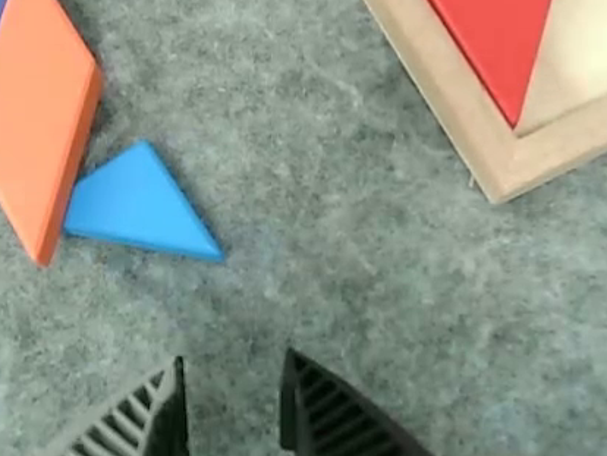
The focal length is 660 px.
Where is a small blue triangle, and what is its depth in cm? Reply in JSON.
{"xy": [138, 203], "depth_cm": 15.0}
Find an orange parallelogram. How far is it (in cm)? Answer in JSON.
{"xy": [32, 103], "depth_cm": 14.7}
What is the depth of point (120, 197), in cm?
15.0
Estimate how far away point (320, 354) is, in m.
0.149
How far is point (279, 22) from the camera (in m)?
0.171
